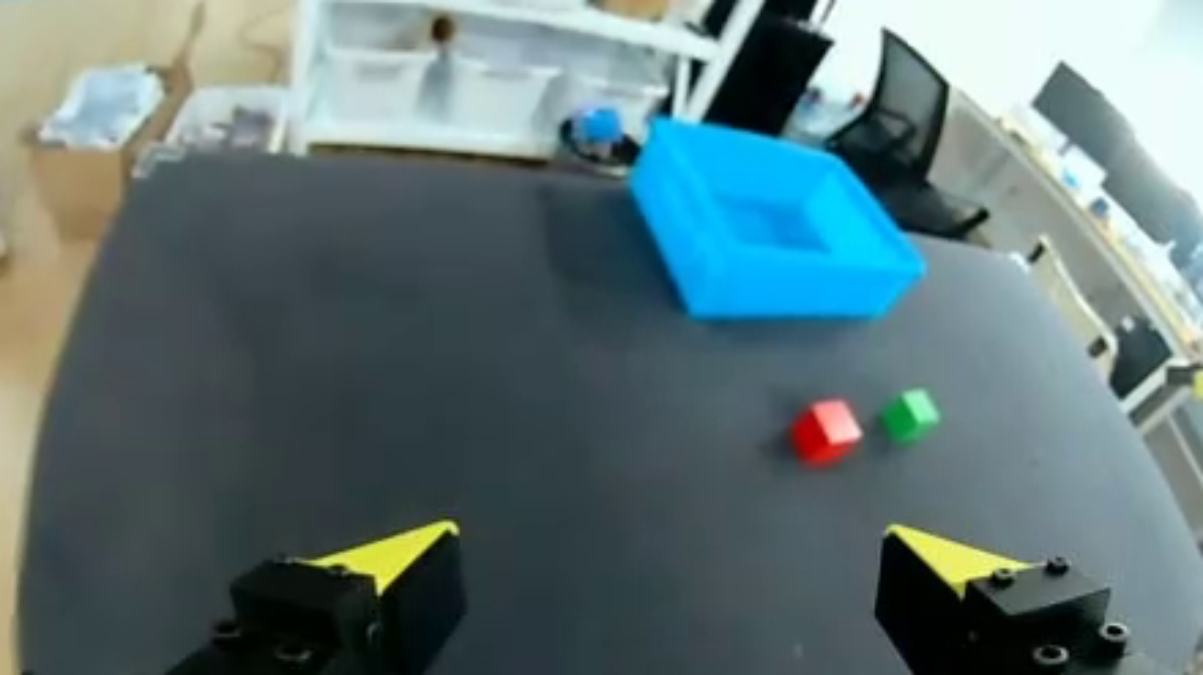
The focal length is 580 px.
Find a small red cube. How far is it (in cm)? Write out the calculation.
Pixel: (824, 433)
Endpoints: (794, 447), (855, 416)
Size in pixels = √((855 − 794)² + (447 − 416)²) = 68 px
True size ≈ 4.6 cm
Depth = focal length × true size / size in pixels = 580 × 4.6 / 68 = 39.2 cm
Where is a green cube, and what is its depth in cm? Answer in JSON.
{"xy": [909, 416], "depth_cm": 41.5}
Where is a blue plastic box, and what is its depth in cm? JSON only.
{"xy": [764, 225], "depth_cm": 55.3}
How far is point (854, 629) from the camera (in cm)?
29.4
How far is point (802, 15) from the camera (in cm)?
170.7
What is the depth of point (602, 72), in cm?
160.3
